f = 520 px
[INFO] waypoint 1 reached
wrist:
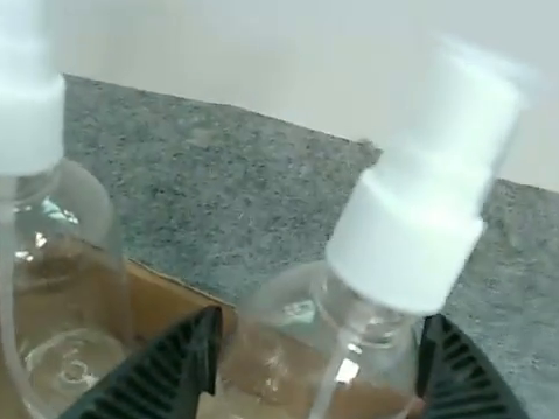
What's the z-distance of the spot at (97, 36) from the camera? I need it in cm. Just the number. 28.2
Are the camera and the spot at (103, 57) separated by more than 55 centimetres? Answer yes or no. no
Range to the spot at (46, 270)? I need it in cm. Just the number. 12.5
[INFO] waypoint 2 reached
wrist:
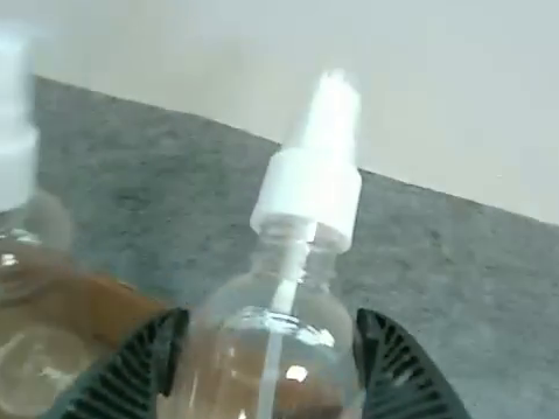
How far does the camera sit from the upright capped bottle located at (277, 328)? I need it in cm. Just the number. 10.9
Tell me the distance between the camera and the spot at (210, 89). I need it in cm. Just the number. 30.2
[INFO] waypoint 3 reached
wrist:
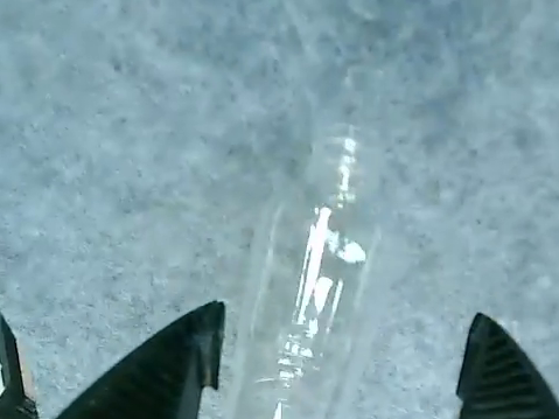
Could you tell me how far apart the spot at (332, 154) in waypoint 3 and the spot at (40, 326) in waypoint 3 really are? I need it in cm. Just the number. 13.8
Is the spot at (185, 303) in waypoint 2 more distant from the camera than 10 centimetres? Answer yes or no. yes
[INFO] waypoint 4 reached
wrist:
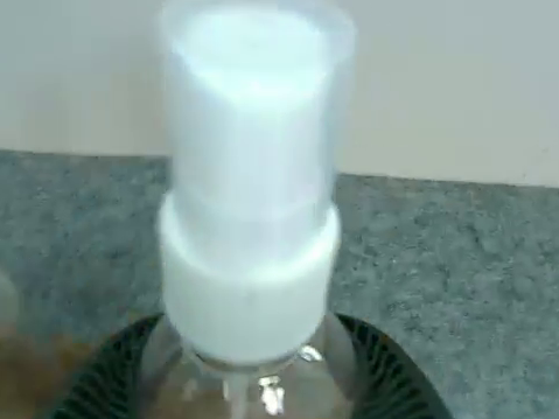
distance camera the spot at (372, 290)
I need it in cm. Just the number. 23.0
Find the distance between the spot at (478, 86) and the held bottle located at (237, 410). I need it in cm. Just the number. 20.9
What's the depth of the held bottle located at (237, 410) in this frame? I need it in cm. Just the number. 9.2
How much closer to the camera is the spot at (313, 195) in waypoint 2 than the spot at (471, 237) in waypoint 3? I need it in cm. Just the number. 4.6
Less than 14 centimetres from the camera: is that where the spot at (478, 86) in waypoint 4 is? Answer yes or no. no
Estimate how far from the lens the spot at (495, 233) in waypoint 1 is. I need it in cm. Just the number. 26.0
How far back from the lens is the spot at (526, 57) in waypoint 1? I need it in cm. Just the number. 24.7
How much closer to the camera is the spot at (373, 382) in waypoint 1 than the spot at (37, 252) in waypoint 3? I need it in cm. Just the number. 8.5
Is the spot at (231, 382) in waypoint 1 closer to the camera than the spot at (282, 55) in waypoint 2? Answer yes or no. yes
